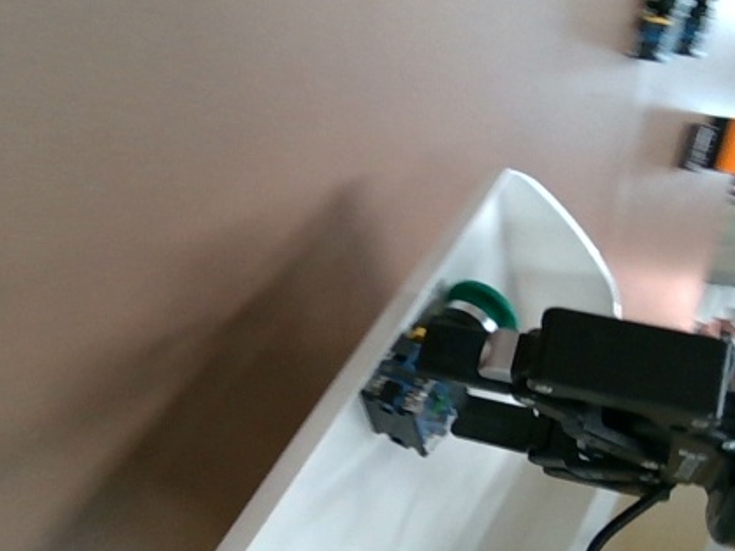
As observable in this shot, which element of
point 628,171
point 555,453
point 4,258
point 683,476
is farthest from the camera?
point 628,171

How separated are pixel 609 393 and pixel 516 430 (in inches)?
3.25

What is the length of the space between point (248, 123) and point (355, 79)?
0.253ft

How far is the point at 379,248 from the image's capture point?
416 millimetres

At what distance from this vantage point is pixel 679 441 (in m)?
0.248

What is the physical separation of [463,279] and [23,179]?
190mm

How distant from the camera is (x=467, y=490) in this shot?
42.2 cm

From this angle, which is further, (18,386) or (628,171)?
(628,171)

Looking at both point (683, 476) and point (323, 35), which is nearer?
point (683, 476)

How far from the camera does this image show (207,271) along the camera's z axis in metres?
0.306

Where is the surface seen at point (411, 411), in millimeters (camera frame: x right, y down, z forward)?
(18, 57, 279)

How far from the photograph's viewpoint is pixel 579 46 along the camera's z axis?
58.0cm

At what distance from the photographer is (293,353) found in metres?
0.373

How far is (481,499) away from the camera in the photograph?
1.437 ft

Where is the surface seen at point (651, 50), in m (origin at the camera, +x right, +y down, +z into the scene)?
(0.268, -0.212, 0.677)

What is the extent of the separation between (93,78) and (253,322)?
0.461 feet

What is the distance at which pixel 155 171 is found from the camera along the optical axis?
0.888ft

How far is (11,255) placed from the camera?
9.04 inches

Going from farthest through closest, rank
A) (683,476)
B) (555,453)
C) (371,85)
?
(371,85) → (555,453) → (683,476)

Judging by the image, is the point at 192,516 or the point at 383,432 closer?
the point at 383,432

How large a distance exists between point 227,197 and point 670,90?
693 millimetres

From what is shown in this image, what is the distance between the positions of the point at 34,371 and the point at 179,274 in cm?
7.3

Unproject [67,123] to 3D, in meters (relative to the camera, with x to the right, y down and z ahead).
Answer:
(-0.104, -0.052, 0.236)
